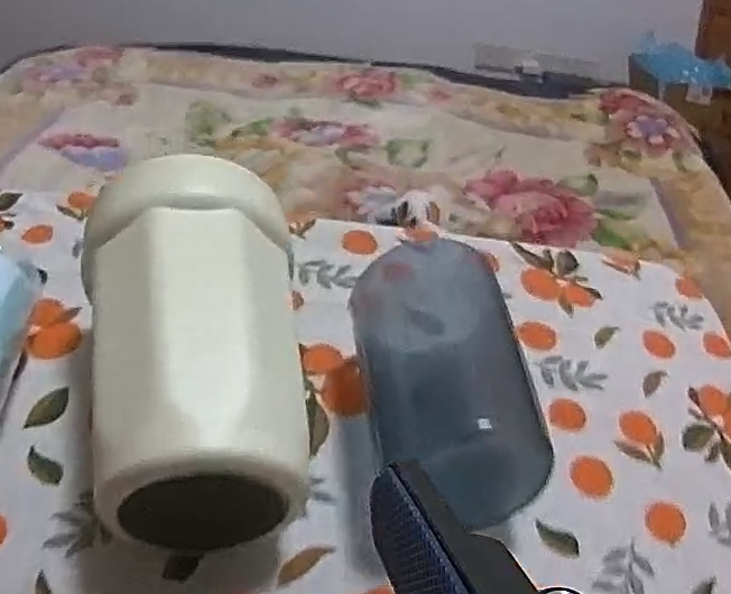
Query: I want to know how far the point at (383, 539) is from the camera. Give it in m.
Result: Roughly 0.12 m from the viewpoint.
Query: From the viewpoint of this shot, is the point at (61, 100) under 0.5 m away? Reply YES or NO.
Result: NO
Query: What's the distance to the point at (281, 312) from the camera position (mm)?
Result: I'd estimate 237 mm.
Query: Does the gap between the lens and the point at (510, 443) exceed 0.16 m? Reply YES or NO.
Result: YES
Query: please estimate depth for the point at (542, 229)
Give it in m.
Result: Maybe 0.96 m.
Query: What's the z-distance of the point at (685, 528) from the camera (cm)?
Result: Roughly 26 cm from the viewpoint.
